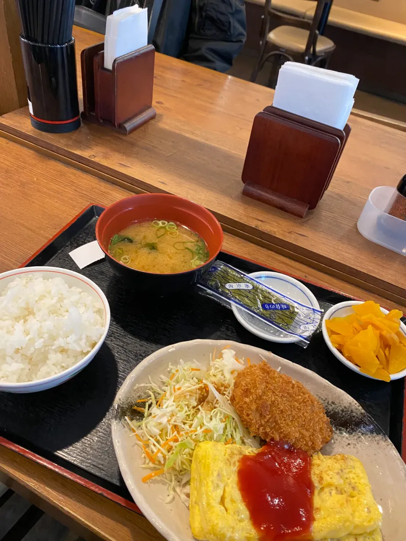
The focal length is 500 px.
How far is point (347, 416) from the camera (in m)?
0.375
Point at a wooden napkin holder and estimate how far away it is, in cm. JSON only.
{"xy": [291, 160], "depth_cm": 53.3}
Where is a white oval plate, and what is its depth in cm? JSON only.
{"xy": [284, 289], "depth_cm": 47.0}
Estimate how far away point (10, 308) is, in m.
0.377
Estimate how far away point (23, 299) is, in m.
0.384
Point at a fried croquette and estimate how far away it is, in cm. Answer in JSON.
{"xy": [279, 408], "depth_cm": 36.5}
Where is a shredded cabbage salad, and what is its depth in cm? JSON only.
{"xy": [187, 418], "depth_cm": 37.7}
